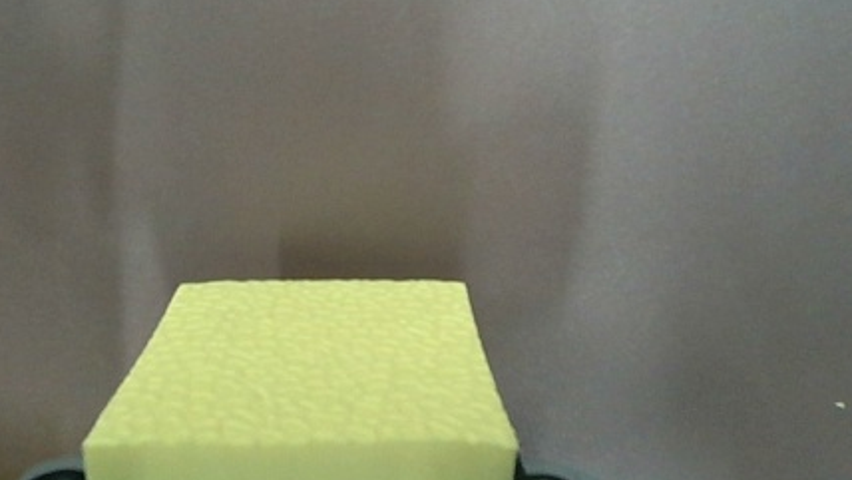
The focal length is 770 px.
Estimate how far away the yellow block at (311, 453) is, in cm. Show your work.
True size ~ 6.1 cm
Edges: (84, 453), (516, 453)
Size in pixels = 516 - 84 = 432 px
Distance = focal length * true size / size in pixels = 770 * 6.1 / 432 = 10.9 cm
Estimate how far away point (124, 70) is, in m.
0.17
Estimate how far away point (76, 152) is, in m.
0.17
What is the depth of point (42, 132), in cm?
17.2
